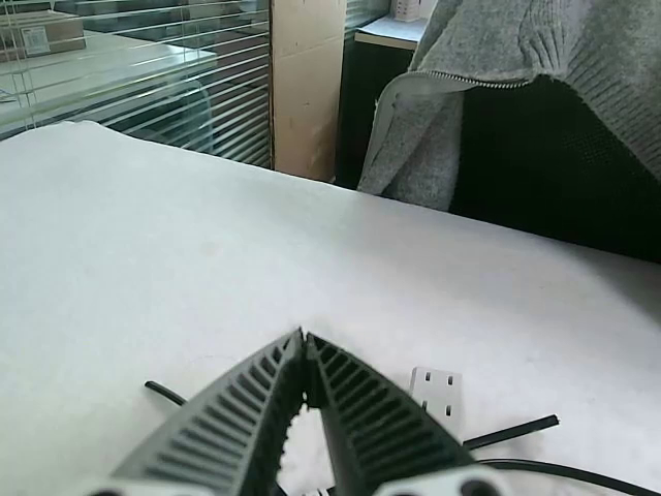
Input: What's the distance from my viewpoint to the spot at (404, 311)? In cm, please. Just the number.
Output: 33.9
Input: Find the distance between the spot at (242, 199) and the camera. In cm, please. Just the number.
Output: 45.8
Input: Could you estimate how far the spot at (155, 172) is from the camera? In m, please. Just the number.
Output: 0.489
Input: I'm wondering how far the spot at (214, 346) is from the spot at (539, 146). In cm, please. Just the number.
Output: 34.7
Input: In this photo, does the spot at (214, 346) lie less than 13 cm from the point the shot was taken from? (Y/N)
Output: N.
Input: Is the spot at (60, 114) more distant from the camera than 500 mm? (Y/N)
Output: Y.
